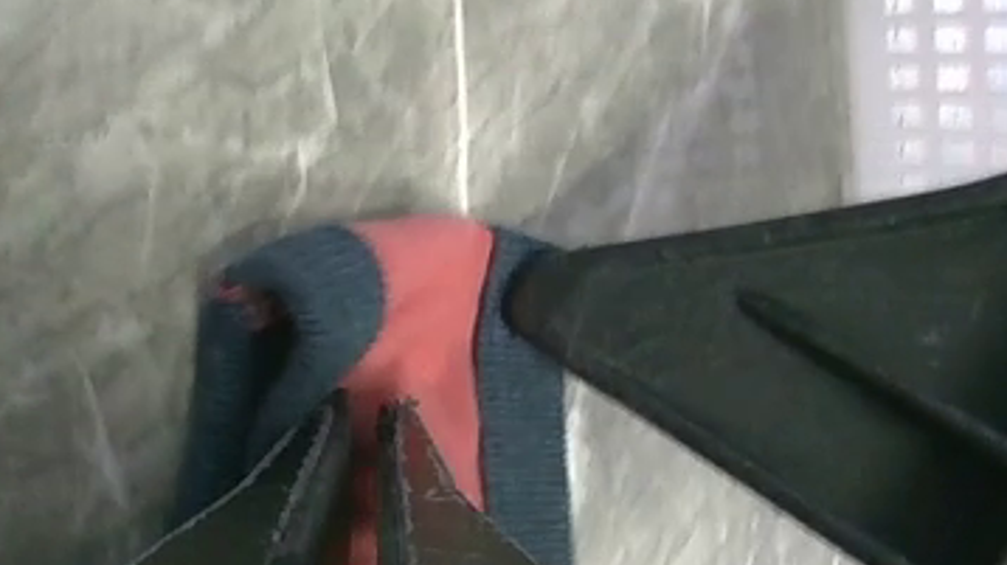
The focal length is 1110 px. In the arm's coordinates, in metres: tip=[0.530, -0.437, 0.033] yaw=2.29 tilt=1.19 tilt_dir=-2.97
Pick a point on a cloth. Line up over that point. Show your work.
Cloth: pixel (383, 313)
Going straight down, the gripper lands at: (318, 421)
Offset right in the picture ≈ 0.004 m
Offset up in the picture ≈ 0.015 m
Picture right, in the arm's axes = (cos(yaw), sin(yaw)) = (cos(2.29), sin(2.29)) = (-0.659, 0.752)
Picture up, in the arm's axes = (-sin(yaw), cos(yaw)) = (-0.752, -0.659)
Move = offset right × picture right + offset up × picture up = 0.004 × (-0.659, 0.752) + 0.015 × (-0.752, -0.659) = (-0.014, -0.007) m
Goal = tip + move = (0.530, -0.437) + (-0.014, -0.007) = (0.516, -0.444) m
Length of the move = √((-0.014)² + (-0.007)²) = 0.016 m
Lined up already (within 0.02 m)? 0.016 < 0.02, so yes
